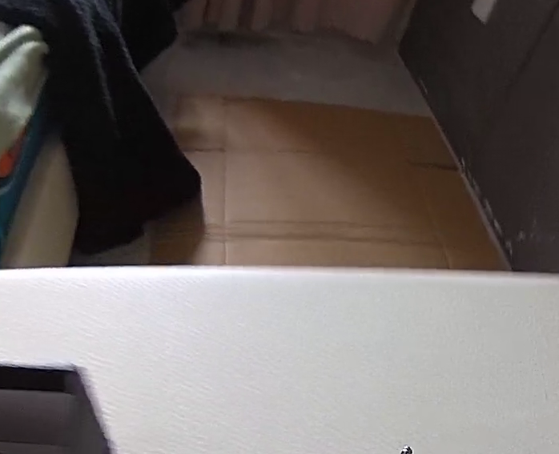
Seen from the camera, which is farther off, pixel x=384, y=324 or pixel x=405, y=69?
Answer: Pixel x=405, y=69.
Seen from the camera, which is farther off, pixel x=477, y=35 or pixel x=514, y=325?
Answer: Pixel x=477, y=35.
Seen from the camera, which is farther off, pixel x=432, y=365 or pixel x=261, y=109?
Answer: Pixel x=261, y=109.
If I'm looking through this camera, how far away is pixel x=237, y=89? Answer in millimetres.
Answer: It's roughly 1237 mm from the lens.
